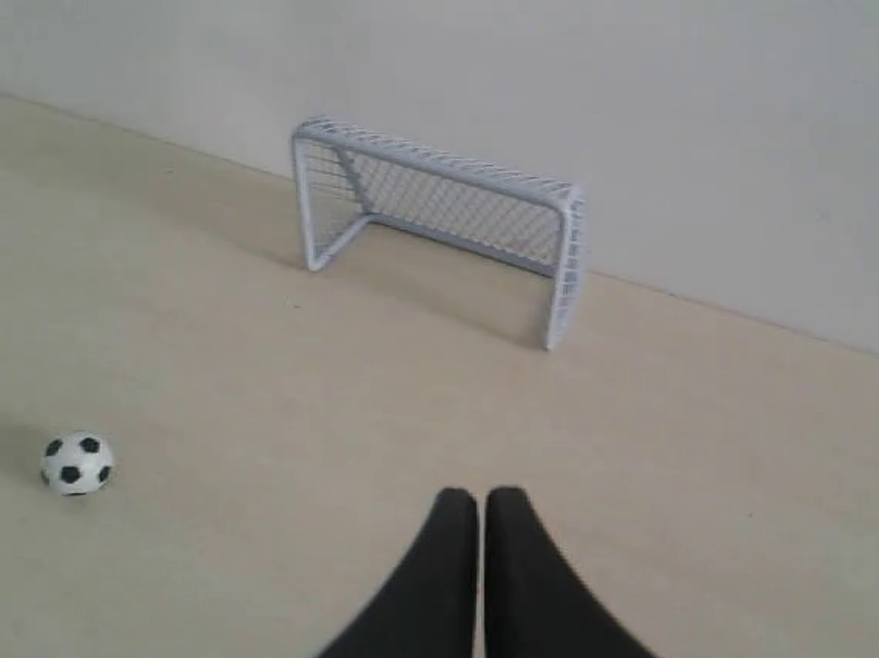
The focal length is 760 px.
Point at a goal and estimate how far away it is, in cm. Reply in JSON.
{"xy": [440, 201], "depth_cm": 60.6}
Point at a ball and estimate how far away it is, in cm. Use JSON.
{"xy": [77, 461], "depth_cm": 40.7}
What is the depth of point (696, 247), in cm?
56.9
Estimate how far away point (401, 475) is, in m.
0.455
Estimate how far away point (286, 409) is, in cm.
48.7
